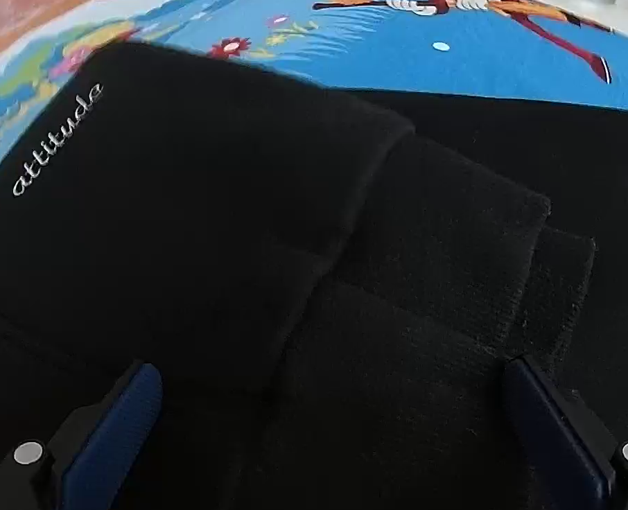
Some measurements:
Is the point @ (260, 232) located more distant from the camera compared to the blue cartoon bedsheet @ (468, 66)? -> no
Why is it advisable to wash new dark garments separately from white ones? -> Dark dye may run in the wash and stain the white garments.
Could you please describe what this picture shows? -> The picture shows folded black fabric with a word in pale script, lying in front of a colourful cartoon-patterned surface, with two blue-padded gripper fingers at the lower edge.
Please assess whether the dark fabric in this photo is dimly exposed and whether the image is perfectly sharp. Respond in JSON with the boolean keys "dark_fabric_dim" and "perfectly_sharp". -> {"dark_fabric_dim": true, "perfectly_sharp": false}
